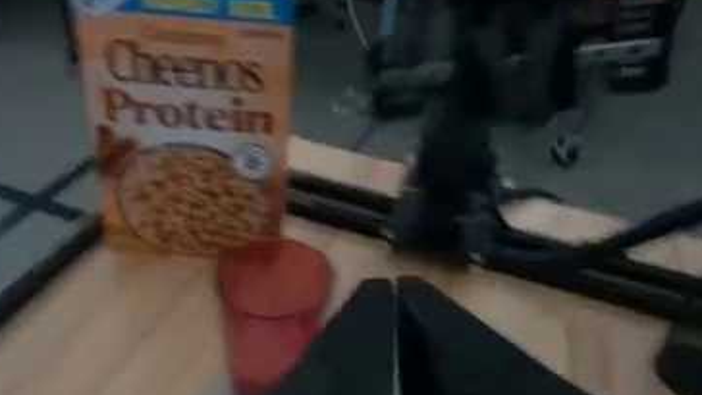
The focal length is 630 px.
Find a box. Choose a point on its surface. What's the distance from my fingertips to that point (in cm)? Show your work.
Where the fingertips would meet: pixel (403, 311), depth ≈ 11.0 cm
Box: pixel (180, 2), depth ≈ 55.2 cm
Ahead = object depth − fingertip depth = 55.2 − 11.0 = 44.2 cm
Right of the fingertips ≈ -15.6 cm
Down from the fingertips ≈ -19.6 cm
Distance = √(ahead² + right² + down²) = √(44.2² + (-15.6)² + (-19.6)²) = 50.8 cm
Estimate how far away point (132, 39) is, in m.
0.571
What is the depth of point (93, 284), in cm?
66.2
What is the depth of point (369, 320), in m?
0.087
